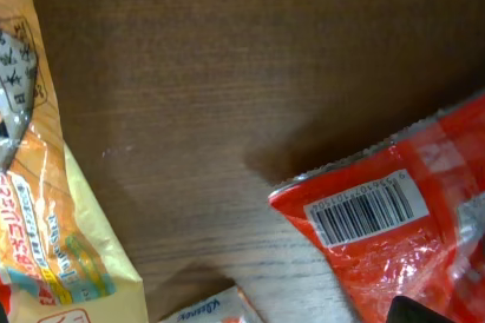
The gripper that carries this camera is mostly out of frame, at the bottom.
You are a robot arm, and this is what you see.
Depth-wise, along the approach, the red snack packet seen at (394, 209) lies in front of the fingers by 2.9 inches.
The lateral move that lines the hand up with the red snack packet seen at (394, 209) is 3.3 inches right.
